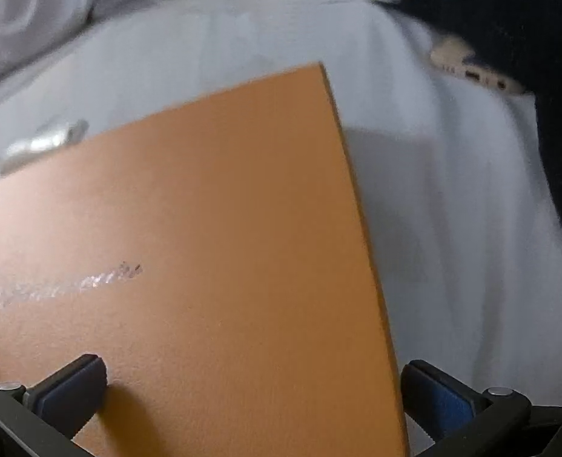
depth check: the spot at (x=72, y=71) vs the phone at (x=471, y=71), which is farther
The spot at (x=72, y=71)
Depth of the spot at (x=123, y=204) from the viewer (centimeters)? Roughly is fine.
About 17 cm
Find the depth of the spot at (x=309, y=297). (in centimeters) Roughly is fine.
About 12 cm
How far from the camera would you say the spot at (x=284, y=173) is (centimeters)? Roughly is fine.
About 15 cm
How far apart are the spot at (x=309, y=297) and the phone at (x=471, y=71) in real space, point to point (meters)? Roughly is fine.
About 0.23 m
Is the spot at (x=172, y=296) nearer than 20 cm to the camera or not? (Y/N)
Y
